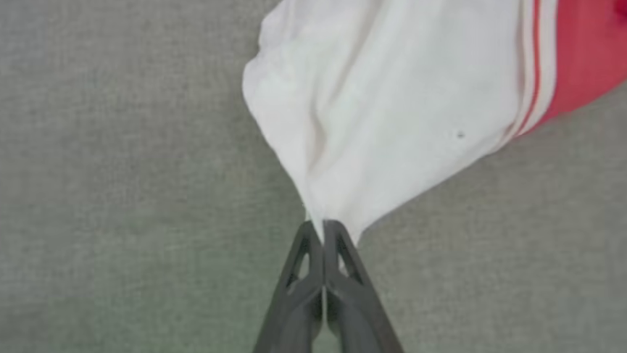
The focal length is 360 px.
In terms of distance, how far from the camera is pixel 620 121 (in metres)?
0.153

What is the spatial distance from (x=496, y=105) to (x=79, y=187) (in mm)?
170

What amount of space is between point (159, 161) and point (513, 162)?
14.6cm

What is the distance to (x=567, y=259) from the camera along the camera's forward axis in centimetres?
14.1

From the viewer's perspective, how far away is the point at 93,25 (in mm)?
161

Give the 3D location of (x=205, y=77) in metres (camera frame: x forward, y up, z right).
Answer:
(0.154, 0.042, -0.046)

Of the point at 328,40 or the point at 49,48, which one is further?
the point at 49,48

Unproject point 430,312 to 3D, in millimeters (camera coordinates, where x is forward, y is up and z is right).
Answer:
(135, -52, 45)

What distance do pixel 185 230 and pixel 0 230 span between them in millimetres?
71

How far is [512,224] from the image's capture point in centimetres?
14.2

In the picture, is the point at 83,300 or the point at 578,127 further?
the point at 578,127

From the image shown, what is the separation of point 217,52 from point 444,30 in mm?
98

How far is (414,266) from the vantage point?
0.450 ft

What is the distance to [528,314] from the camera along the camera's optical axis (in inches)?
5.39

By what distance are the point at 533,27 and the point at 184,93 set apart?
15.5 cm

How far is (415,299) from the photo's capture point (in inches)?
5.32

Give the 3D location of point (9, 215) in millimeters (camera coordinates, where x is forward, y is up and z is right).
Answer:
(137, -15, -117)

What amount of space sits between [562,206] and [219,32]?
16.7 centimetres

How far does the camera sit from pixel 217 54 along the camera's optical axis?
157 millimetres

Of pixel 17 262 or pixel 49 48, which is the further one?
pixel 49 48

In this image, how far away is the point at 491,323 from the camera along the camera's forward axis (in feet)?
0.445
